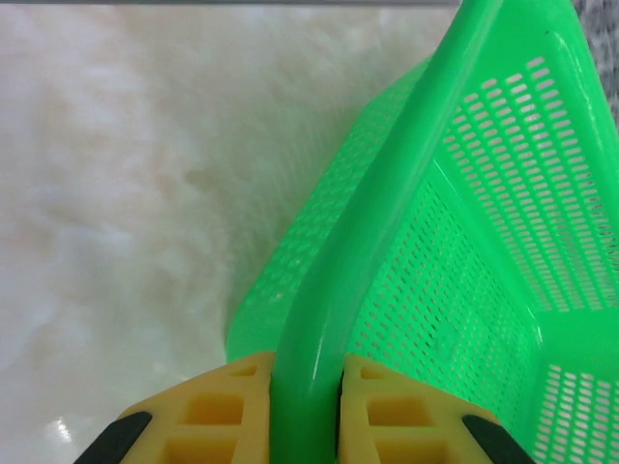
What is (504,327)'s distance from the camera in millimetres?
312

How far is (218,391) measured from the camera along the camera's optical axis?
7.2cm

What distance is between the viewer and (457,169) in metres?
0.27

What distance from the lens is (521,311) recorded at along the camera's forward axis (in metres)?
0.33

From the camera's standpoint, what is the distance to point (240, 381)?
0.08 meters

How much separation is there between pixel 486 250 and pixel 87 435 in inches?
11.23

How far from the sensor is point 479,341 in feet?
0.92

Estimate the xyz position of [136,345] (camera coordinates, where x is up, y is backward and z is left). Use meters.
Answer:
(-0.042, -0.146, 0.064)

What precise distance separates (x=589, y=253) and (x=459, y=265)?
9.2 cm

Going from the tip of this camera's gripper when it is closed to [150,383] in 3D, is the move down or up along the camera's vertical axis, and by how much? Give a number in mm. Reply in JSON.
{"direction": "down", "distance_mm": 24}

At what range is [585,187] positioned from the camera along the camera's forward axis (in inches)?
9.20

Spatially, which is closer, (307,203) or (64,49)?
(64,49)

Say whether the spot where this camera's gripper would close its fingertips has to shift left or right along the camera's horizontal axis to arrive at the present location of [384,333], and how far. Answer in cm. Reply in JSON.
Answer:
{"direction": "right", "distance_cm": 4.6}

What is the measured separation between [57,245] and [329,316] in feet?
0.35

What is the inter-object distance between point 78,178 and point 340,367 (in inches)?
4.61

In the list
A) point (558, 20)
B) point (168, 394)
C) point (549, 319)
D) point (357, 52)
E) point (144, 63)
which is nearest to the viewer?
point (168, 394)

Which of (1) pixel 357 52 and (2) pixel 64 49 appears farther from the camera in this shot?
(1) pixel 357 52

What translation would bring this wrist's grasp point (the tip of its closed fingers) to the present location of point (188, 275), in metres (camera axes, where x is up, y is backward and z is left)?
(0.017, -0.067, 0.049)

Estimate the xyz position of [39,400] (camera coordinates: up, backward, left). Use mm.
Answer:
(-55, -125, 88)

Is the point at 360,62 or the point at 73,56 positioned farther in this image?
the point at 360,62

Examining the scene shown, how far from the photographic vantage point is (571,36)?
0.18m

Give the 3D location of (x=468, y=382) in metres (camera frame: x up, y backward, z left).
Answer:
(-0.101, -0.258, -0.113)

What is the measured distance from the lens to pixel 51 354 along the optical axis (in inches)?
5.04

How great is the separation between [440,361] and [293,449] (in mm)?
202

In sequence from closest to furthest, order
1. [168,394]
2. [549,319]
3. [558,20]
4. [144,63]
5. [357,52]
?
1. [168,394]
2. [144,63]
3. [558,20]
4. [357,52]
5. [549,319]

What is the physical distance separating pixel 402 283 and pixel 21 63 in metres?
0.21

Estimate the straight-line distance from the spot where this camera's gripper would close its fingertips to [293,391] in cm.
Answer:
2.4
